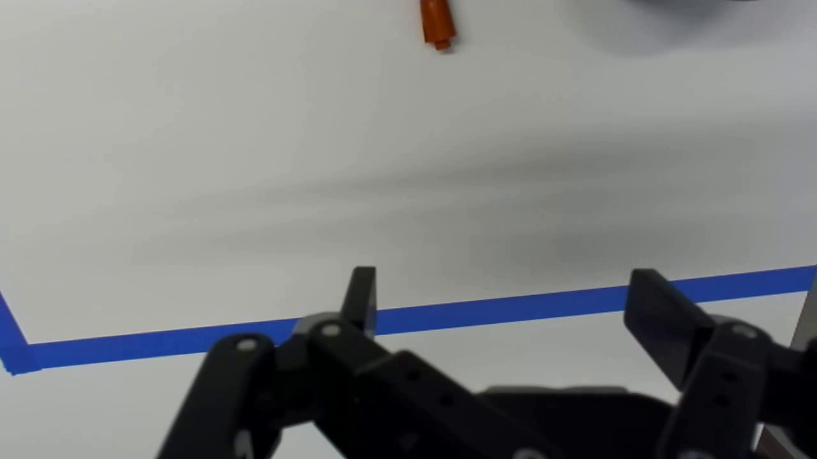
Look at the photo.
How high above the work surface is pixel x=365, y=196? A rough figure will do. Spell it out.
zero millimetres
